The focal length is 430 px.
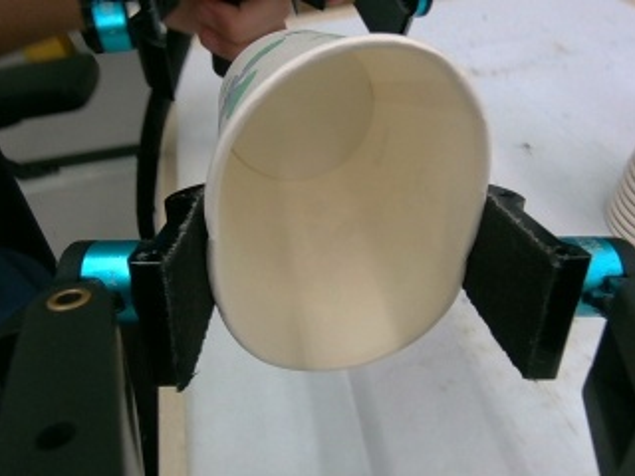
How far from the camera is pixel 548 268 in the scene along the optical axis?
0.08m

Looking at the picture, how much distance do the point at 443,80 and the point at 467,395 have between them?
0.16 m

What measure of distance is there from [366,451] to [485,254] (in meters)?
0.12

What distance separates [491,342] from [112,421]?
20.3 centimetres

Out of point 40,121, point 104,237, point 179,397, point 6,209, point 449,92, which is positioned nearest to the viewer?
point 449,92

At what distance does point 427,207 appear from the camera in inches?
4.60

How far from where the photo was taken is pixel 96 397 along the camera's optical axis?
52 mm

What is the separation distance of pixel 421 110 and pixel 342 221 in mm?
46

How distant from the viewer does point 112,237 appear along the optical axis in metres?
1.22

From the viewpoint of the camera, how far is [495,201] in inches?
3.87

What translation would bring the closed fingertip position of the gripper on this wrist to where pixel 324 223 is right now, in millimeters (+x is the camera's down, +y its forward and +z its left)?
(-13, 30, 3)

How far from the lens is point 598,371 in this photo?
0.08 meters

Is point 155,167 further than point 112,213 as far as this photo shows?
No

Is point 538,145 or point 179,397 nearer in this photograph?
point 179,397

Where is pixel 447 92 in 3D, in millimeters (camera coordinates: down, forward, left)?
(-31, 93, -28)

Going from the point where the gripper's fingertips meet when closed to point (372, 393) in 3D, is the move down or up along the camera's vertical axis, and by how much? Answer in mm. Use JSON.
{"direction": "down", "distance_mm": 65}

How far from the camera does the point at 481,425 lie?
0.19 meters

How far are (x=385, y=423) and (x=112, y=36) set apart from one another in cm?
18.9

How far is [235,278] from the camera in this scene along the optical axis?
0.328 feet

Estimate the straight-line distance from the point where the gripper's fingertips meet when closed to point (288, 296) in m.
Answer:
0.01

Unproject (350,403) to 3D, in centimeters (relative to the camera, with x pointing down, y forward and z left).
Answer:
(7.7, 20.0, -1.5)

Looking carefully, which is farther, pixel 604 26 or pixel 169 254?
pixel 604 26

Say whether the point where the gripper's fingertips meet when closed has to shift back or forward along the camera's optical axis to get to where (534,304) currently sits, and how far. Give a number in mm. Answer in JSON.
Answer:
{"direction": "back", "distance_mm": 30}

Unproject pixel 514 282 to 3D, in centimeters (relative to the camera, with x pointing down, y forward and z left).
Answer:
(0.9, 8.9, -4.0)

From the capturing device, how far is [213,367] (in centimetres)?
21.7

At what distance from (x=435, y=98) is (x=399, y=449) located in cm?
15.0

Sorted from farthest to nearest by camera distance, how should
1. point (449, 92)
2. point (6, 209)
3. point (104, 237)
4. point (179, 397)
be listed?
point (104, 237)
point (6, 209)
point (179, 397)
point (449, 92)
